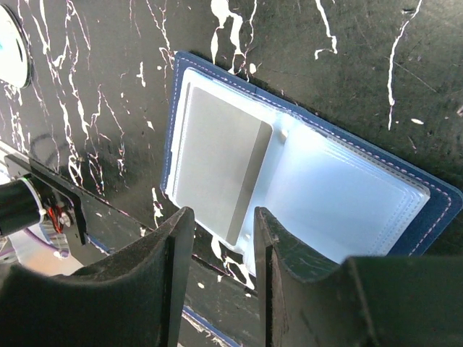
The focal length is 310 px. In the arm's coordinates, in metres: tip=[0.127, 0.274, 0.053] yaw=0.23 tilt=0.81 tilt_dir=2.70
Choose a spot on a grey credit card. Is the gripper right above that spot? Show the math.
Grey credit card: at (220, 163)
Spot straight below the gripper: (256, 192)
Offset right in the picture ≈ -0.024 m
Offset up in the picture ≈ 0.012 m
Picture right, in the arm's axes = (cos(yaw), sin(yaw)) = (cos(0.23), sin(0.23)) = (0.974, 0.228)
Picture up, in the arm's axes = (-sin(yaw), cos(yaw)) = (-0.228, 0.974)
Move = offset right * picture right + offset up * picture up = -0.024 * (0.974, 0.228) + 0.012 * (-0.228, 0.974) = (-0.026, 0.006) m
New position = tip + move = (0.127, 0.274) + (-0.026, 0.006) = (0.101, 0.280) m
Length of the move = sqrt((-0.026)^2 + 0.006^2) = 0.027 m
Lined up (within 0.02 m)? 0.027 >= 0.02, so no
